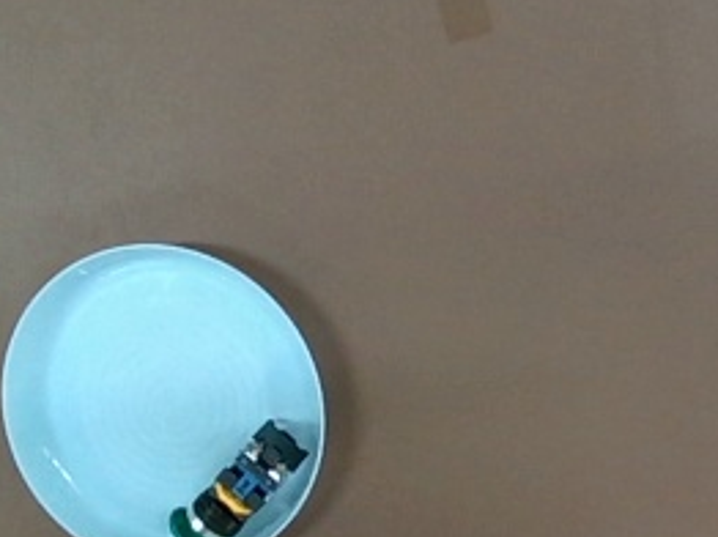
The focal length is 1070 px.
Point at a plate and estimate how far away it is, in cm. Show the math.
Pixel: (149, 363)
Edges: (4, 408), (324, 408)
Size in the image = 324 - 4 = 320 px
True size ≈ 18.6 cm
Depth = focal length × true size / size in the image = 1070 × 18.6 / 320 = 62.2 cm
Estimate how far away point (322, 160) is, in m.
0.561
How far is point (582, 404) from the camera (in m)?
0.570
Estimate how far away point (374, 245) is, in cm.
56.6
